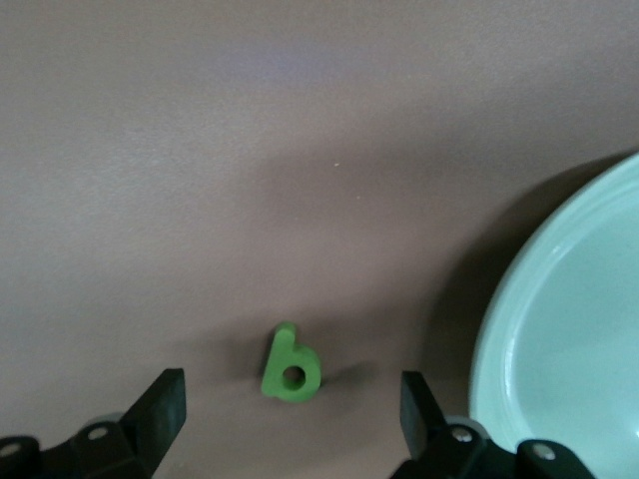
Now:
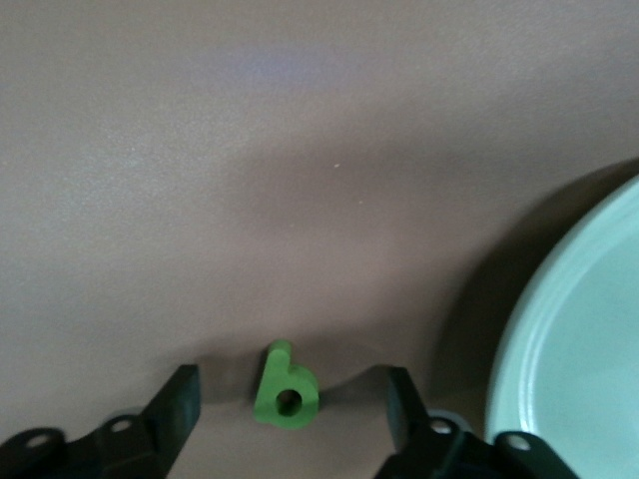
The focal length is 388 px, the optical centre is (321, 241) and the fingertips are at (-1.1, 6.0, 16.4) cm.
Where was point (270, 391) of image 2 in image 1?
[276, 367]
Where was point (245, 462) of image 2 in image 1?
[253, 432]
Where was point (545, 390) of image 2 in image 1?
[525, 367]
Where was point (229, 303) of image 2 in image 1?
[239, 289]
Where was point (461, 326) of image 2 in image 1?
[449, 310]
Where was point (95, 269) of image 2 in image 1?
[119, 258]
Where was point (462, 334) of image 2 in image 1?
[450, 317]
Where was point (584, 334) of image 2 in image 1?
[560, 317]
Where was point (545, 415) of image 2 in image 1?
[525, 390]
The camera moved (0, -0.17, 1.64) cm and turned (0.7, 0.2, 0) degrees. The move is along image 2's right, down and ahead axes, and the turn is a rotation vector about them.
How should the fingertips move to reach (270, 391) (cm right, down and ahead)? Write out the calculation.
In image 1: (276, 367)
Lens distortion: small
Without the rotation = (276, 367) rotated by (-0.7, -0.2, 0) degrees = (274, 372)
Disparity in y = 372 - 391 = -19 px
Pixels from centre = 372 - 241 = 131 px
Depth = (focal length * move down - pixels from centre * move ahead) / disparity = (388 * (-0.17) - 131 * 1.64) / (-19) = (-65.96 - 214.84) / (-19) = -280.8 / (-19) = 14.8 cm
Right of the camera = (x - centre x) * depth / focal length = (270 - 321) * 14.8 / 388 = -1.9 cm
Down from the camera = (y - centre y) * depth / focal length = (391 - 241) * 14.8 / 388 = 5.7 cm
From the fingertips = (right, down, depth) - fingertips = (-1.9, 5.7, 14.8) - (-1.1, 6.0, 16.4) = (-0.8, -0.3, -1.6) cm
If I closed now, would that point be between the fingertips? yes
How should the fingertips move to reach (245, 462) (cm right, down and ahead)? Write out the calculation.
In image 1: (253, 432)
Lens distortion: small
Without the rotation = (253, 432) rotated by (-0.7, -0.2, 0) degrees = (251, 438)
Disparity in y = 438 - 462 = -24 px
Pixels from centre = 438 - 241 = 197 px
Depth = (focal length * move down - pixels from centre * move ahead) / disparity = (388 * (-0.17) - 197 * 1.64) / (-24) = (-65.96 - 323.08) / (-24) = -389.04 / (-24) = 16.2 cm
Right of the camera ≈ -3.2 cm
Down from the camera ≈ 9.4 cm
From the fingertips = (right, down, depth) - fingertips = (-3.2, 9.4, 16.2) - (-1.1, 6.0, 16.4) = (-2.1, 3.4, -0.2) cm
If I closed now, would that point be between the fingertips? no
